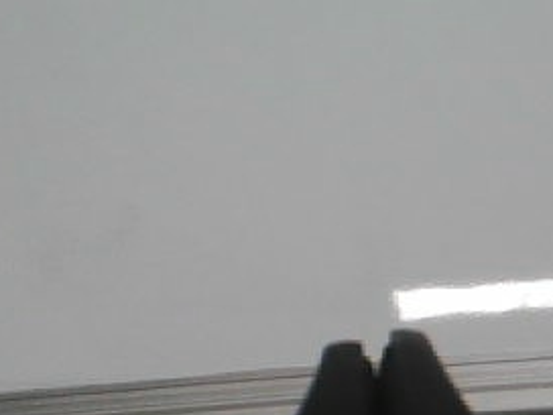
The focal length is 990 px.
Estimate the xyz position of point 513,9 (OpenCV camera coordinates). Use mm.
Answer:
(76, -64, 313)

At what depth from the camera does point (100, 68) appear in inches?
13.47

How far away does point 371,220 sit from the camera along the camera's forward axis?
316 mm

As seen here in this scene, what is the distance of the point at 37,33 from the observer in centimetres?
34.9

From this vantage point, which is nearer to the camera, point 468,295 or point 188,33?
point 468,295

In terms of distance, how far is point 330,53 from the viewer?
1.067 ft

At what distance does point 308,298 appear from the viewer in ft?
1.041

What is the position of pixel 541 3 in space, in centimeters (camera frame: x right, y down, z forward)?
(8.5, -6.6, 31.2)

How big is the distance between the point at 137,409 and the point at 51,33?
0.129 metres

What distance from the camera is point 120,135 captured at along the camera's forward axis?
0.337 metres

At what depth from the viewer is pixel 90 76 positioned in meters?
0.342

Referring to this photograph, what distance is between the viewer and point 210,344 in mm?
322

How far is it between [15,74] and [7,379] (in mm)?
101

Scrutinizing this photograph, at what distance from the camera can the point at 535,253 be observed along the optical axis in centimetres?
30.4

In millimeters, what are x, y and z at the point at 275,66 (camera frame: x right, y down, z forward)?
(0, -47, 329)

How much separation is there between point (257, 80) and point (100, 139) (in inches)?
2.20

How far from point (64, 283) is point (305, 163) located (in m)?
0.088

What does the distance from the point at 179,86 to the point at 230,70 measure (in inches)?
0.71

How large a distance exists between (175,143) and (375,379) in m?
0.238
